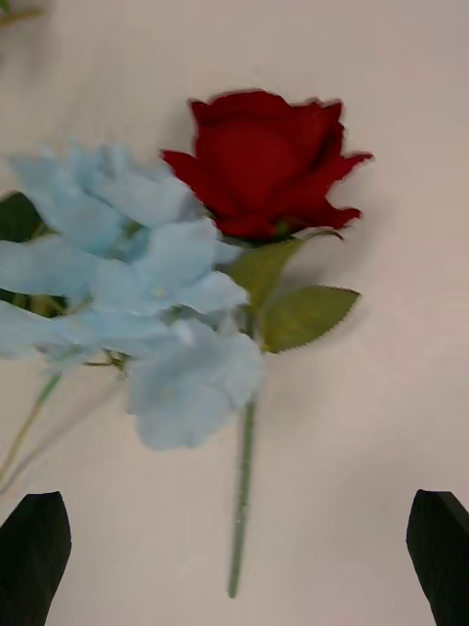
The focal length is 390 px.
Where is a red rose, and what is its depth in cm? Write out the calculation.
Position in the image: (262, 162)
Opposite edges: (255, 241), (275, 95)
Size in the image = √((275 - 255)² + (241 - 95)²) = 147 px
Actual size ≈ 5.9 cm
Distance = focal length · actual size / size in the image = 390 · 5.9 / 147 = 15.7 cm
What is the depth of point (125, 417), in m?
0.264
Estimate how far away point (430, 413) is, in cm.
23.3
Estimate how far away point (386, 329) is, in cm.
22.3
